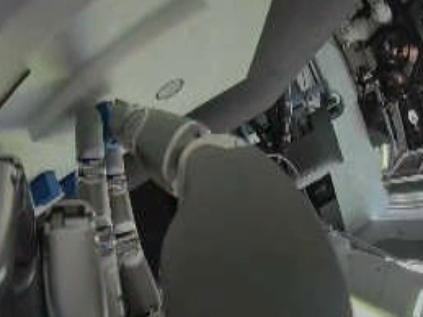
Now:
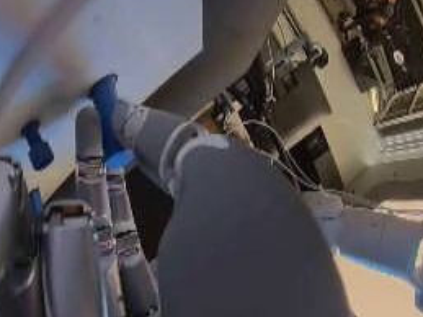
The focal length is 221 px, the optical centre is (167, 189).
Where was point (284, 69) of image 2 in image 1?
[302, 112]
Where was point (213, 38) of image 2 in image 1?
[255, 69]
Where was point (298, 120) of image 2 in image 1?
[309, 164]
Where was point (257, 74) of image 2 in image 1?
[278, 112]
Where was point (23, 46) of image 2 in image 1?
[133, 25]
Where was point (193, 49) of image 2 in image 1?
[238, 76]
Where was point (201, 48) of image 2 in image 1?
[245, 76]
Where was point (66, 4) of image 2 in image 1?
[175, 3]
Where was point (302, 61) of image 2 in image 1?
[319, 107]
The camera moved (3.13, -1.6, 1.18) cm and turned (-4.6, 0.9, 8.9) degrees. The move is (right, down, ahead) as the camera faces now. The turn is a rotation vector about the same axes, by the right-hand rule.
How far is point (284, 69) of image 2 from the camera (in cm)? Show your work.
In image 1: (302, 112)
Lens distortion: too large to triangulate
Estimated depth ≈ 120.5 cm
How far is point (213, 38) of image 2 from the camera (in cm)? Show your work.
In image 1: (255, 69)
Lens distortion: too large to triangulate
Estimated depth ≈ 21.1 cm
